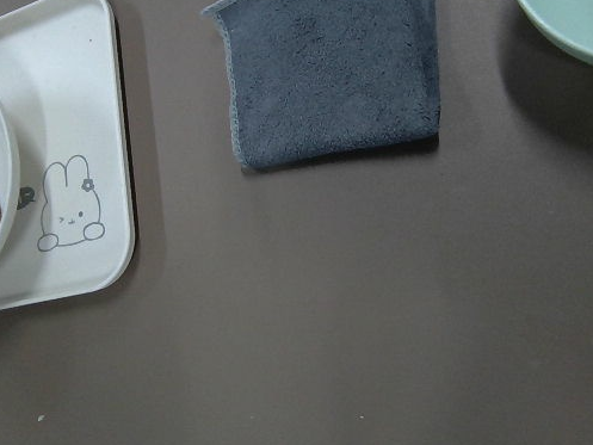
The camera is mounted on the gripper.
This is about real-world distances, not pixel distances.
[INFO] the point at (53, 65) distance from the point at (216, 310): 23 centimetres
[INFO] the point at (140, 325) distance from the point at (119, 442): 8 centimetres
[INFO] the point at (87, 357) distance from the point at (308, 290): 17 centimetres
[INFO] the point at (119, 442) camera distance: 36 centimetres
